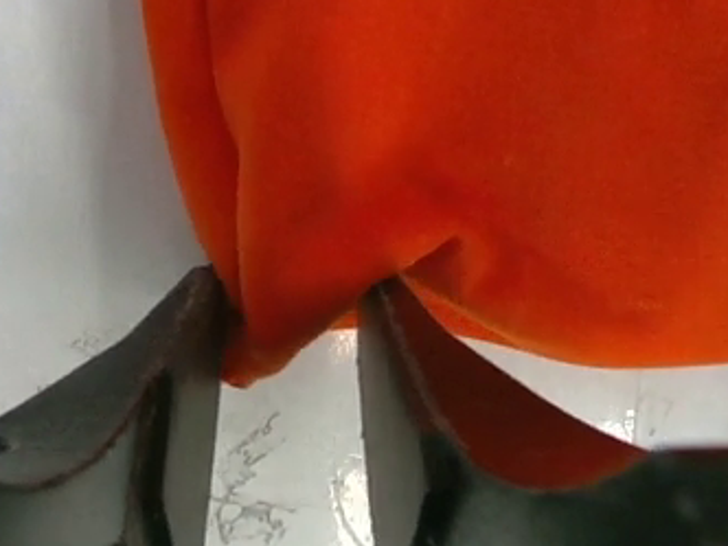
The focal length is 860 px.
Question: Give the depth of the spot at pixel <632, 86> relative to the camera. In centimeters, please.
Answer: 14.2 centimeters

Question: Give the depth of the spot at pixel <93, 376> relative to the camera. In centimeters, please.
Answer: 9.6 centimeters

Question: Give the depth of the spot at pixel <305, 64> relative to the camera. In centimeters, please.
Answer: 12.7 centimeters

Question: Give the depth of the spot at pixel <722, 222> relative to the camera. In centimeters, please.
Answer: 15.2 centimeters

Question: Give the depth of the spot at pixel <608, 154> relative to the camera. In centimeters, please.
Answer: 14.5 centimeters

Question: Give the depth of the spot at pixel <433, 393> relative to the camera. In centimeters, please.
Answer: 9.4 centimeters

